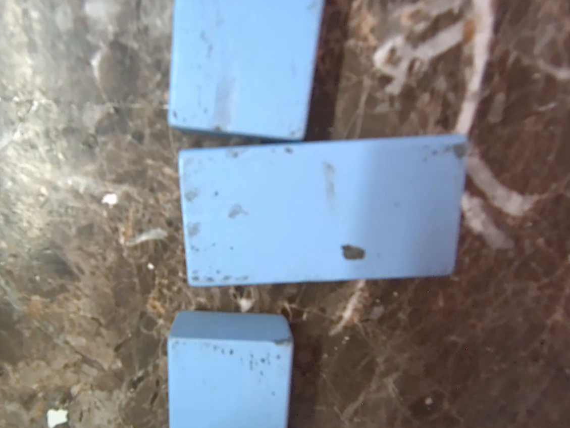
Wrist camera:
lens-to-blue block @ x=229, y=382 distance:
0.075 metres
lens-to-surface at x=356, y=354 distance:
0.099 metres
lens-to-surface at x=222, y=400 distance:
0.076 metres
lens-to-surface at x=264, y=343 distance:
0.076 metres
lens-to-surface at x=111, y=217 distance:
0.082 metres
